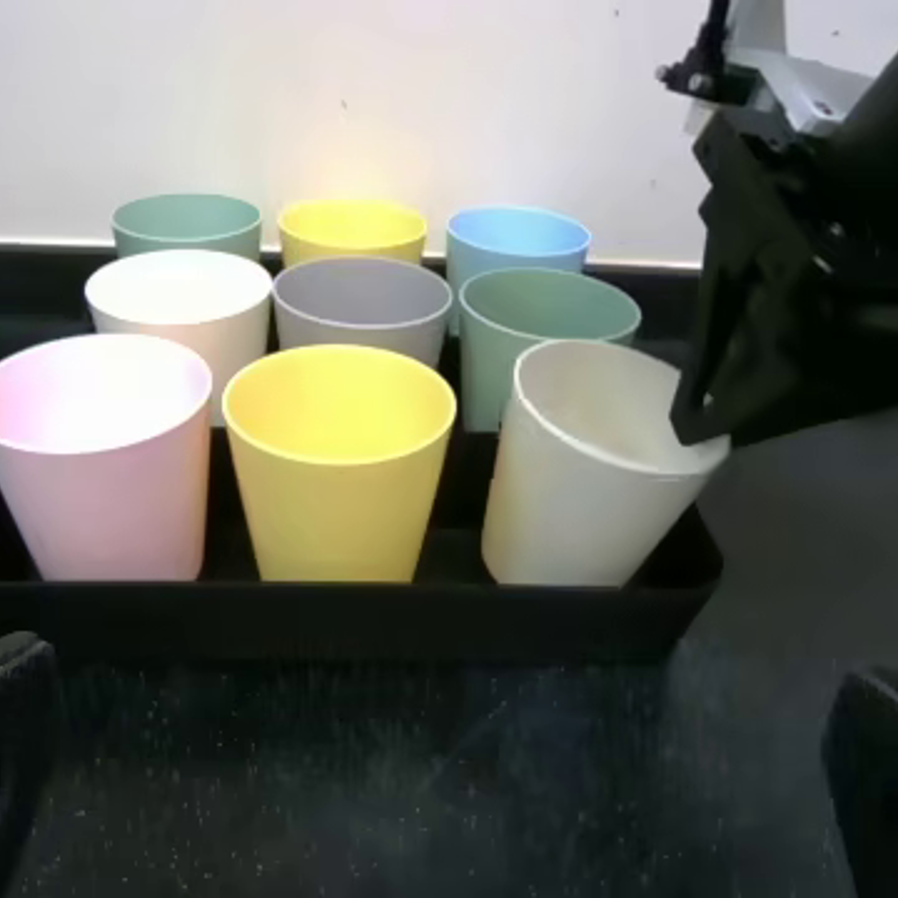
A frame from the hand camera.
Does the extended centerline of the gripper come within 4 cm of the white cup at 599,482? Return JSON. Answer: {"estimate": false}
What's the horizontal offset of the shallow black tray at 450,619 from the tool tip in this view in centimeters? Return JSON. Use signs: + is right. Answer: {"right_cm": 0.7}
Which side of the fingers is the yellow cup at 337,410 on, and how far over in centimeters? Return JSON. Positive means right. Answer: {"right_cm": -3.6}
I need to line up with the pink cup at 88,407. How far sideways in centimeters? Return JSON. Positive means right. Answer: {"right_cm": -12.5}
